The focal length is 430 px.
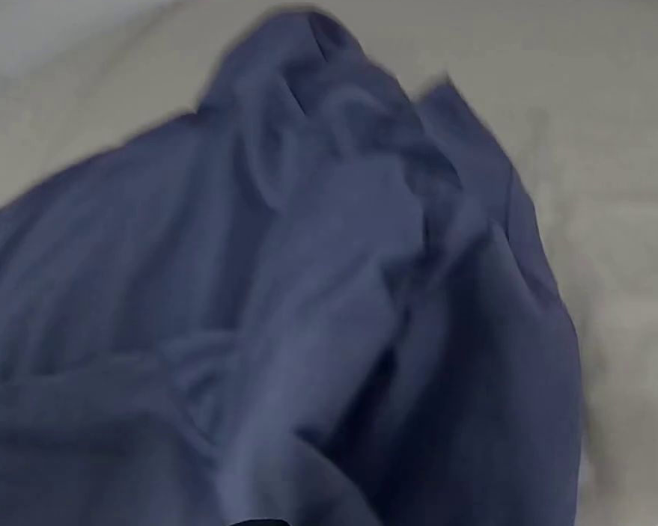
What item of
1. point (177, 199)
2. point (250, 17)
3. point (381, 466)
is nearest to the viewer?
point (381, 466)

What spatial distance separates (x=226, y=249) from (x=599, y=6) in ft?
1.583

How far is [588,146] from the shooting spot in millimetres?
228

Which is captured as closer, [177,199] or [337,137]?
[337,137]

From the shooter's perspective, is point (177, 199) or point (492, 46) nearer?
point (177, 199)

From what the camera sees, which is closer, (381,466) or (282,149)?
(381,466)

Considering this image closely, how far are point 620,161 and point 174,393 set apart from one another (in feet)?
0.914

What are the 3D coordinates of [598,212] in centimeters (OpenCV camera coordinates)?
(14.1, -3.2, 19.6)

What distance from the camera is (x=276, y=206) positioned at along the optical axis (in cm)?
23.1

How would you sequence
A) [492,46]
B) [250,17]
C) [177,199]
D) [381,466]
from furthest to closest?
[250,17] > [492,46] > [177,199] > [381,466]

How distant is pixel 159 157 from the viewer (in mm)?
336

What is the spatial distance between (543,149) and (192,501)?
268 millimetres

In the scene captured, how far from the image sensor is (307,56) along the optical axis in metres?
0.295

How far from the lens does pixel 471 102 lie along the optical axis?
27.9 centimetres

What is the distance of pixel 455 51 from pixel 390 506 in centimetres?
34.9

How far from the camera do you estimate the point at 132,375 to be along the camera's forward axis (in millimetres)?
205

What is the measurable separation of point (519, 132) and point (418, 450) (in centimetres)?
20.7

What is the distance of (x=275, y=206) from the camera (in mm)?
231

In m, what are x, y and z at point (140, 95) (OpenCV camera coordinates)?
(-0.220, -0.187, 0.442)

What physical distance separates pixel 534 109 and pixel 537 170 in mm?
66

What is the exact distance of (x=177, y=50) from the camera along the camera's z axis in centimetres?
51.3

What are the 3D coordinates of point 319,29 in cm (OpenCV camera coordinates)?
(-2.0, -18.4, 31.5)

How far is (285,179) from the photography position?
23.5cm
